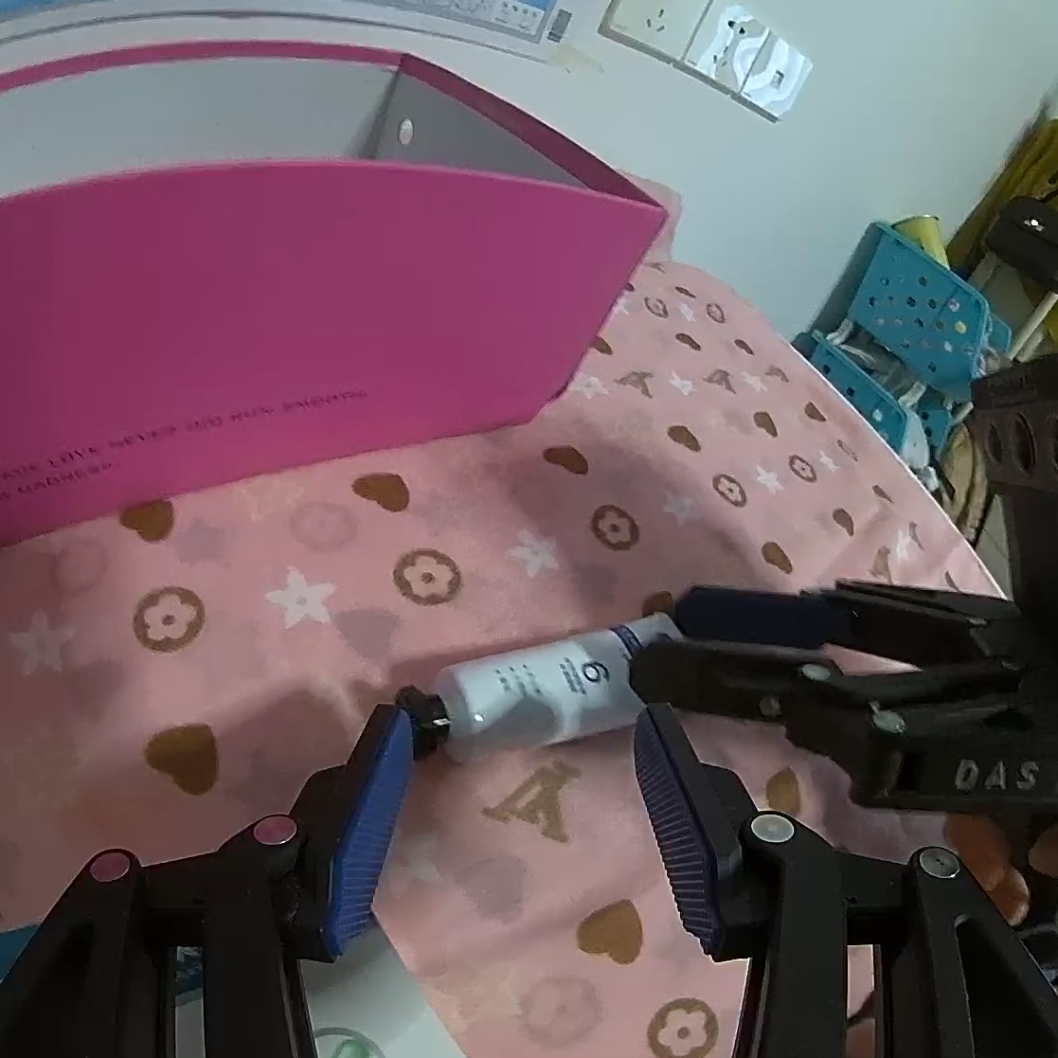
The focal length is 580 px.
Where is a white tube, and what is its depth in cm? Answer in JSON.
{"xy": [562, 690], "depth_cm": 14.4}
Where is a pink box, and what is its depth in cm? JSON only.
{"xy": [94, 284], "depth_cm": 9.0}
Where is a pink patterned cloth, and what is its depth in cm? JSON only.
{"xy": [141, 678], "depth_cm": 12.5}
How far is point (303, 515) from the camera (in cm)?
17.4
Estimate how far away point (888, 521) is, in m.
0.31
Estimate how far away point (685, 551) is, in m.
0.23
